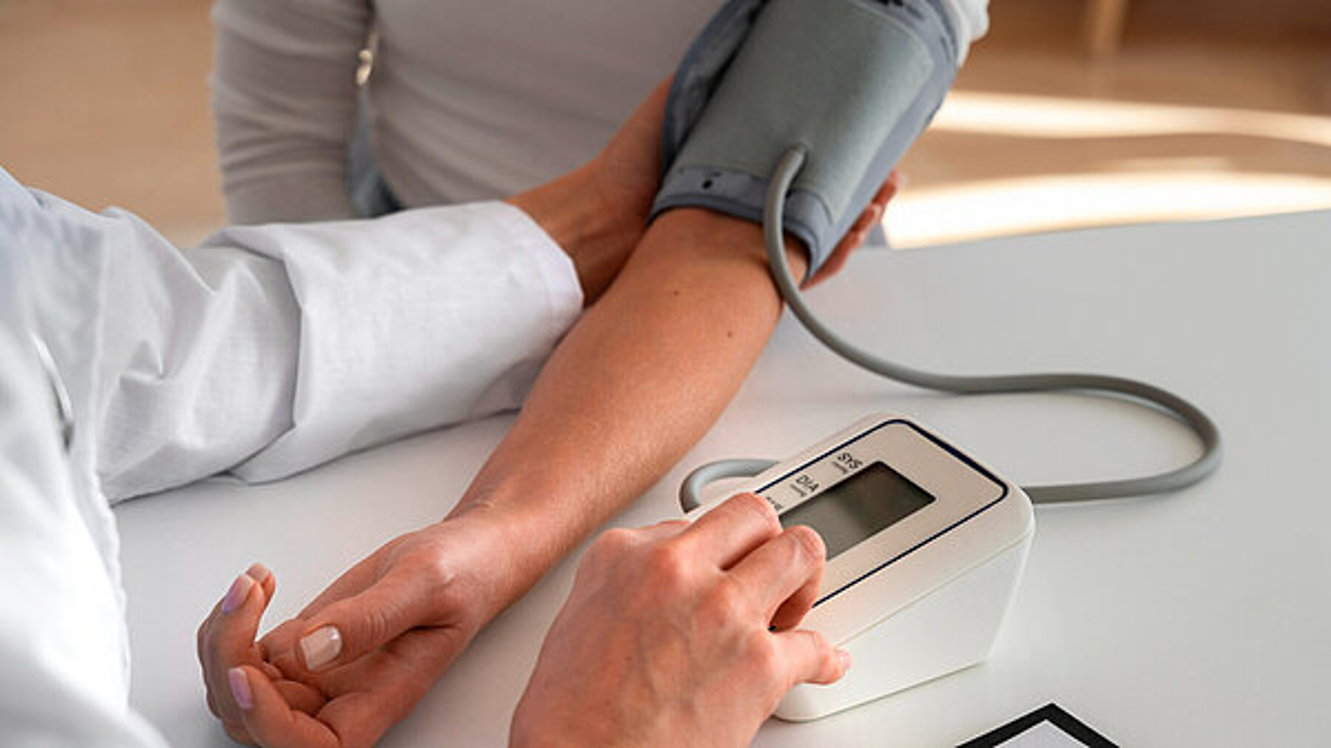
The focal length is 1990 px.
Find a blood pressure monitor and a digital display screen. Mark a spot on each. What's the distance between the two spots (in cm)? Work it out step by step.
Blood pressure monitor: pixel (897, 553), depth ≈ 84.5 cm
Digital display screen: pixel (859, 507), depth ≈ 87.6 cm
Difference in the image plane ≈ 2.2 cm
Depth difference = 87.6 − 84.5 = 3.1 cm
Straight-line distance = √(difference in the image plane² + depth difference²) = √(2.2² + 3.1²) = 3.8 cm
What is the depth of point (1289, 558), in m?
0.911
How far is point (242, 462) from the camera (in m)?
0.991
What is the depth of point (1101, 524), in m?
0.938
